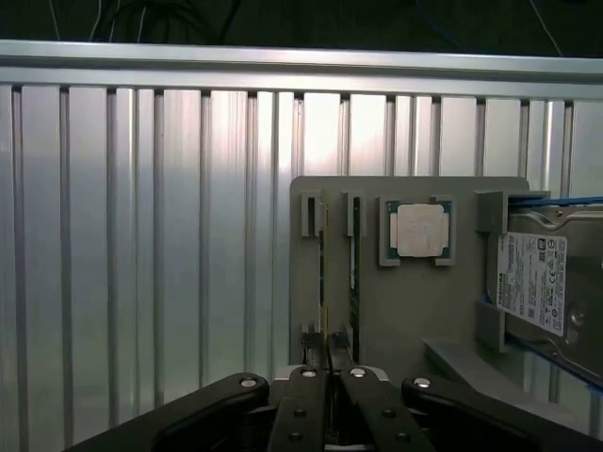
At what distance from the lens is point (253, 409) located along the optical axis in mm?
97

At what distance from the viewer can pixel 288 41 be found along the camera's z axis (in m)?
1.118

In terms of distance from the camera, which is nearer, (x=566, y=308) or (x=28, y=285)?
(x=566, y=308)

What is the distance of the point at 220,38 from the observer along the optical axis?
1.115 meters

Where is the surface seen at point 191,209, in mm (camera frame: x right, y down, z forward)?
(-94, -18, 320)

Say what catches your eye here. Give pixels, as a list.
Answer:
- stick (322, 282)

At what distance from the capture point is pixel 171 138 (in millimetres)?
317

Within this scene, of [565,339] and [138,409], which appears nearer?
[565,339]

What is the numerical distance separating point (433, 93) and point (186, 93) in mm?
214

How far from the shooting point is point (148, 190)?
318 millimetres

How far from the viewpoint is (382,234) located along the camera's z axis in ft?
1.003

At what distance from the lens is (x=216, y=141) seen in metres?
0.318

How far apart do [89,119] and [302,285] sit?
232mm

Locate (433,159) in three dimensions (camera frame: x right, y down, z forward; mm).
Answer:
(117, -62, 325)

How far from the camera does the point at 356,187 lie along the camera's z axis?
31.4 cm

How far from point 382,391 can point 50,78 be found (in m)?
0.361

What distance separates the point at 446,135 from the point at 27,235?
373 mm

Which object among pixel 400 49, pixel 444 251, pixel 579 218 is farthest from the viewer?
pixel 400 49
